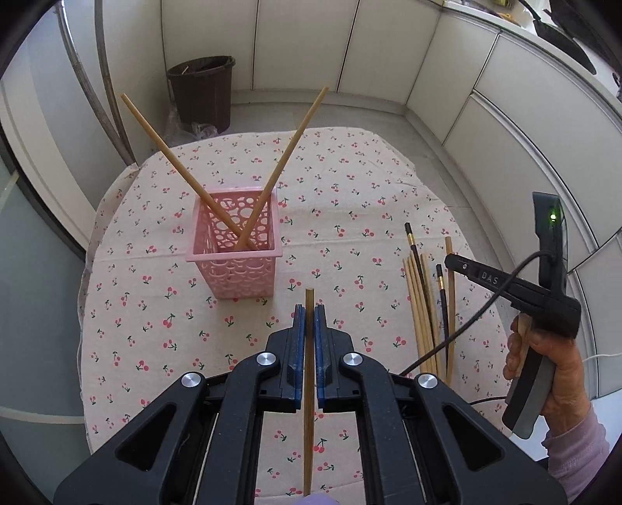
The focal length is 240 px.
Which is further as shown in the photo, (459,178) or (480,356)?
(459,178)

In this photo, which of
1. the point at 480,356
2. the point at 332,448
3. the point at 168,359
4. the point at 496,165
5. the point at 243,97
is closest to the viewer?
the point at 332,448

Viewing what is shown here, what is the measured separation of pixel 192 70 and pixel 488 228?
1.317 m

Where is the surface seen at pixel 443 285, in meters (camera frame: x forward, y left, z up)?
(0.307, -0.191, -0.046)

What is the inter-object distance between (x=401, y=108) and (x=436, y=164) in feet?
1.437

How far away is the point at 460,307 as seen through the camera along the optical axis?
29.5 centimetres

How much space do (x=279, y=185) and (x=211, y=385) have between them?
31.6cm

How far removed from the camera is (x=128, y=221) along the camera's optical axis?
0.290 meters

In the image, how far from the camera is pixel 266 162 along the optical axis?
37.2 cm

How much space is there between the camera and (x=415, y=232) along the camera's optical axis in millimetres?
352

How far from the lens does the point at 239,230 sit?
229 millimetres

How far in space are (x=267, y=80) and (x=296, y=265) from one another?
1002 millimetres

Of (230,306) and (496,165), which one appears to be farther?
(496,165)

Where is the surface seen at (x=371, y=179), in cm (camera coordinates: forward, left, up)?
(38.4, -10.1, 12.5)

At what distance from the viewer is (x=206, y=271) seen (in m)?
0.192

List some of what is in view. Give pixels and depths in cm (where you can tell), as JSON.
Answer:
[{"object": "pink perforated basket", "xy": [237, 268], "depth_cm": 19.3}, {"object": "dark bin", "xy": [202, 91], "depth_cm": 61.6}, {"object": "cherry-print cloth", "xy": [350, 186], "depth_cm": 36.8}, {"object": "wooden chopstick", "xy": [309, 380]}]

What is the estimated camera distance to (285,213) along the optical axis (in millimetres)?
323

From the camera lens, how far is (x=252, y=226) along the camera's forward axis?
21.7 cm
